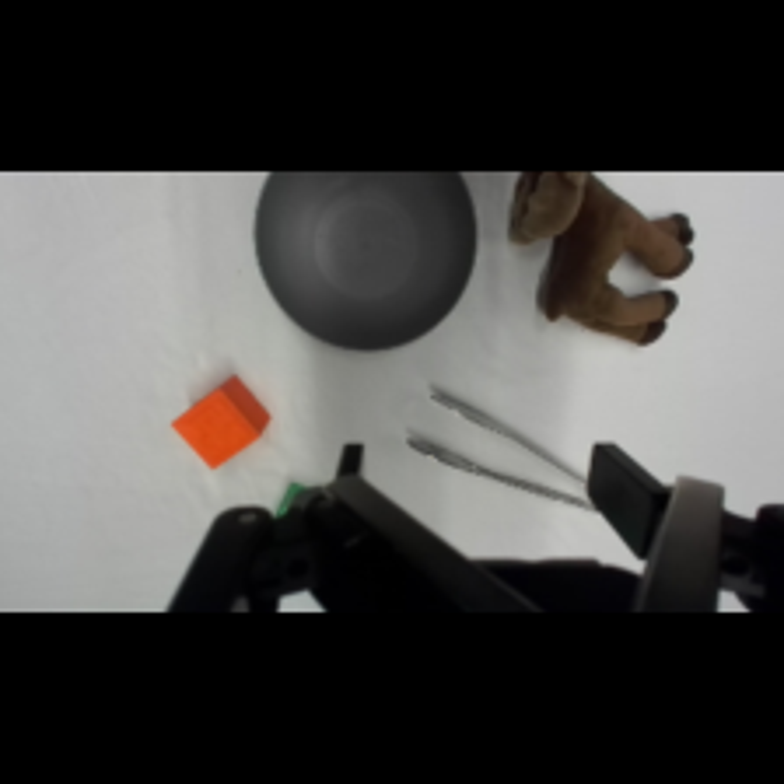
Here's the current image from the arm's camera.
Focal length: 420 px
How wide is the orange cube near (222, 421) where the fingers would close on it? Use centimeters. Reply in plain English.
Side to side, the width of the orange cube near (222, 421) is about 6.7 cm.
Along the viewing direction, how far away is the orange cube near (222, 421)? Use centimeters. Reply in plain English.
In camera coordinates, the orange cube near (222, 421) has a depth of 37.7 cm.
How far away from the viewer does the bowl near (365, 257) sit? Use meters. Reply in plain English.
Measured from the camera, the bowl near (365, 257) is 0.393 m away.
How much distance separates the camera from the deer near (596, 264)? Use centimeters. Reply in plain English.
The depth of the deer near (596, 264) is 36.4 cm.
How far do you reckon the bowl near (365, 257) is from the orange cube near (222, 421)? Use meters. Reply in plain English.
In the real scene, the bowl near (365, 257) and the orange cube near (222, 421) are separated by 0.199 m, point to point.
